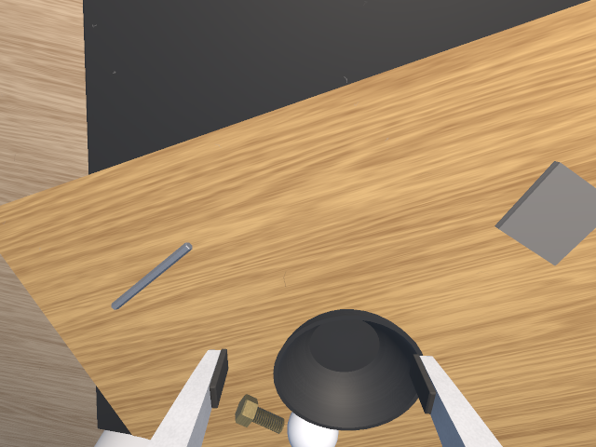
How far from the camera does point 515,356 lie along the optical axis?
0.236 m

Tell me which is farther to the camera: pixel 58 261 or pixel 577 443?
pixel 577 443

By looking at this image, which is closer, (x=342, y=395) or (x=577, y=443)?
(x=342, y=395)

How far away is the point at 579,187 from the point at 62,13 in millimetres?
960

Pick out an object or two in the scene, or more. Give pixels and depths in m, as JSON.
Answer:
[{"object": "bolt", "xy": [257, 415], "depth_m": 0.251}, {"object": "tile", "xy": [552, 213], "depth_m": 0.190}, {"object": "ball", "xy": [309, 434], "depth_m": 0.226}, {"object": "bowl", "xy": [346, 371], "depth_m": 0.242}]

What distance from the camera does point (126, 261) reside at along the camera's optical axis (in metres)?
0.219

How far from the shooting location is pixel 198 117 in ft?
0.599

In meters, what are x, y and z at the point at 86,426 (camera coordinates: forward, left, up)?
(1.179, 0.797, -0.762)

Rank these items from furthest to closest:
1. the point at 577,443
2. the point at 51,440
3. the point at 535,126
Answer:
the point at 51,440 > the point at 577,443 > the point at 535,126

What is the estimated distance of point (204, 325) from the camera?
237 mm

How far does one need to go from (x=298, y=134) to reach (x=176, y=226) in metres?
0.101

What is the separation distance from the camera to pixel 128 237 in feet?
0.697

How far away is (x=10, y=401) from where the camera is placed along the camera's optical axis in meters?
1.147

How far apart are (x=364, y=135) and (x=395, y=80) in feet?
0.107

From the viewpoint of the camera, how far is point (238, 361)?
248mm

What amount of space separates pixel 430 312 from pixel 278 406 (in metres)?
0.149

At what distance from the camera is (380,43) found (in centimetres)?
16.5

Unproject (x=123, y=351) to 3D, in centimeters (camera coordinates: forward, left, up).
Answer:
(24.9, 13.9, -10.2)
